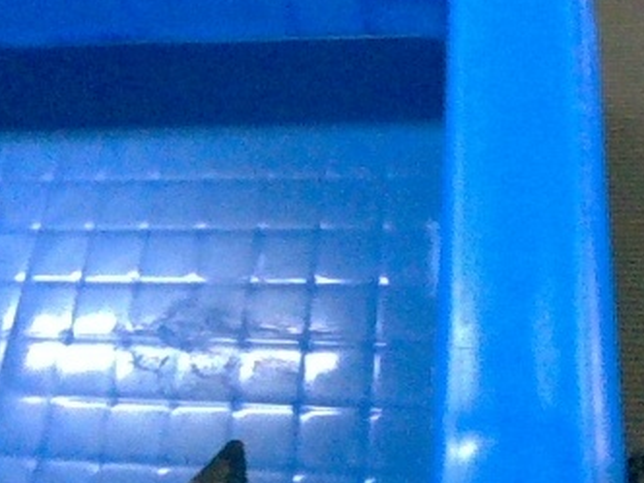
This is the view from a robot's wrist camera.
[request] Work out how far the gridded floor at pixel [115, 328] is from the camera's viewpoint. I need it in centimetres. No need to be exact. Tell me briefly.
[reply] About 27 cm.
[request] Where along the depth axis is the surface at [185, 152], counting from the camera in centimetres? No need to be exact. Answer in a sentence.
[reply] It's roughly 30 cm from the lens.
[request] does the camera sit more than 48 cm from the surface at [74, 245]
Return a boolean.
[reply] False
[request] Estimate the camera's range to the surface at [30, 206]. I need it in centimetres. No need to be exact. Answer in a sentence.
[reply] I'd say 31 cm.
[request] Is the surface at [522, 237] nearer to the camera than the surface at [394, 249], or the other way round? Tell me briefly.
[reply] Going with the surface at [522, 237].
